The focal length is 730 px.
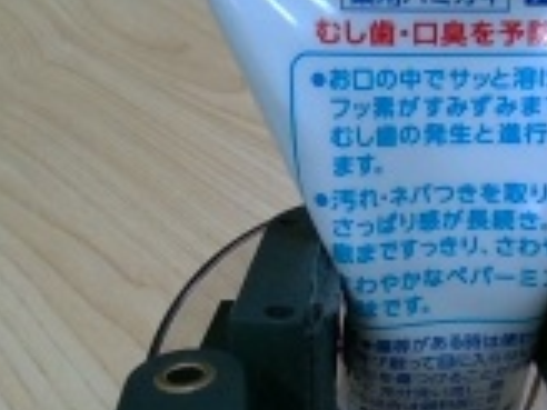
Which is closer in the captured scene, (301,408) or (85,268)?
(301,408)

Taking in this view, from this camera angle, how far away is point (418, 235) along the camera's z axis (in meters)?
0.082

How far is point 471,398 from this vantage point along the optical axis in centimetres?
8.7

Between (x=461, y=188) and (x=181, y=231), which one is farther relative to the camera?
(x=181, y=231)

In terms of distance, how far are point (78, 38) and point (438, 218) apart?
31.6 centimetres

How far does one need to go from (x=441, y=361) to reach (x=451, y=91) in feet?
0.107

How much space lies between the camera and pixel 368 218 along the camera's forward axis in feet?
0.271

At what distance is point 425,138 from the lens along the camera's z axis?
7.9 centimetres

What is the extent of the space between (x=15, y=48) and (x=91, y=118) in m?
0.071

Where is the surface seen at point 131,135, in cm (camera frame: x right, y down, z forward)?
(-5.8, -2.9, 31.7)

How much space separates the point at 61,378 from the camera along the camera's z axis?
0.820 feet

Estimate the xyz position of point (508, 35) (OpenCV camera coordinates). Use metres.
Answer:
(0.025, -0.018, 0.075)

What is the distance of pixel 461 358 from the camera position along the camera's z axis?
85 mm

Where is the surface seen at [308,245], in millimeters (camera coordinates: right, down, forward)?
(5, 5, 90)

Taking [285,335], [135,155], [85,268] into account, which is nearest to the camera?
[285,335]

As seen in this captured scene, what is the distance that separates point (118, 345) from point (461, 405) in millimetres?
183

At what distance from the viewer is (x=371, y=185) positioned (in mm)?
82

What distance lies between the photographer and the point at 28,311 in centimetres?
27.0

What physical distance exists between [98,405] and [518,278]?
0.188 metres

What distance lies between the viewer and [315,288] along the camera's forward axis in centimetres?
8.1

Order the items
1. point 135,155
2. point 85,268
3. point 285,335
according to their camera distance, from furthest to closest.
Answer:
point 135,155
point 85,268
point 285,335
